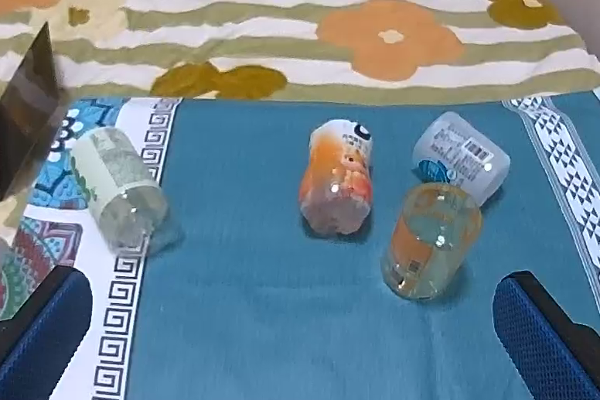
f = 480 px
1. If a strip of tape covers one side edge of the picture far enough to hide the pale green cup at (121, 188) but not the orange printed cup at (338, 180), which edge is it on: left or right?
left
2. Is the orange printed cup at (338, 180)'s center x pixel coordinate greater than the white cup at (461, 157)'s?
no
